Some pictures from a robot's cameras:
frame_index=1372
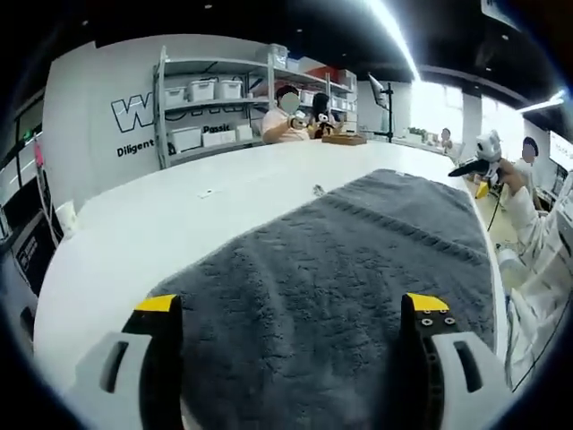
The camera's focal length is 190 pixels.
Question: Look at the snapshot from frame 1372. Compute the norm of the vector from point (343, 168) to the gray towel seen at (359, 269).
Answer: 48 cm.

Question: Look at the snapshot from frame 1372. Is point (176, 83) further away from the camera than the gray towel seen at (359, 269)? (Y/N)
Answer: Y.

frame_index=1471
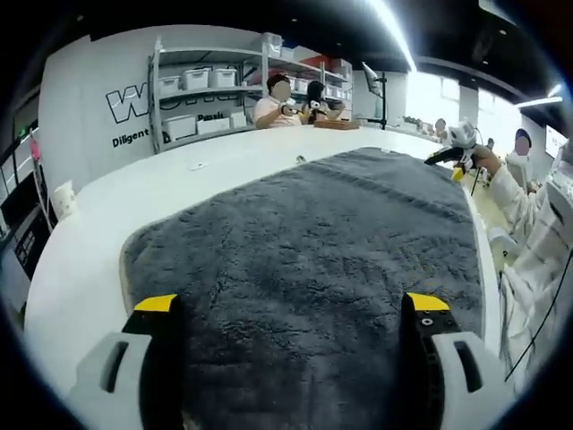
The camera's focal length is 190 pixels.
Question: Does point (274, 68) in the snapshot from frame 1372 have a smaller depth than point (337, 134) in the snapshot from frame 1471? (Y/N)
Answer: N.

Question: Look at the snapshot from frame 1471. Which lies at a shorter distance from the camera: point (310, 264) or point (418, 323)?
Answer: Point (418, 323).

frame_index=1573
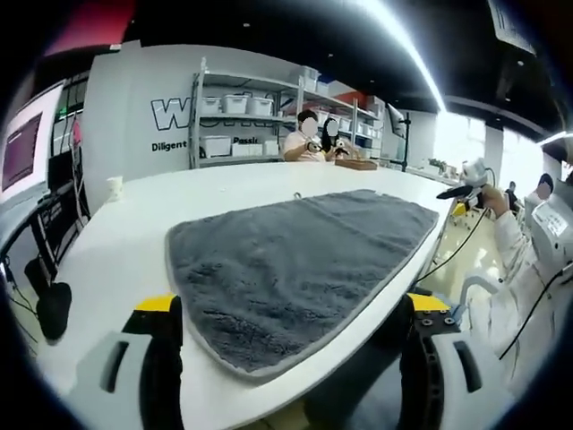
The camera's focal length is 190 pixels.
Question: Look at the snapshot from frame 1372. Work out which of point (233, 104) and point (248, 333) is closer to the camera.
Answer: Point (248, 333).

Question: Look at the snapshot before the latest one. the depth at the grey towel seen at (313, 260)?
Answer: 14 cm.

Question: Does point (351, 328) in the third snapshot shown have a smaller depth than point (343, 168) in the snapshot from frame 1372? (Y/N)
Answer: Y.

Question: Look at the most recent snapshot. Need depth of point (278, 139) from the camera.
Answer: 318 cm.

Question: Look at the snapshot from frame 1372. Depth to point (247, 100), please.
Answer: 210 cm.

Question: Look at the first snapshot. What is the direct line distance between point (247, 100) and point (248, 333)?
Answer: 259 cm.

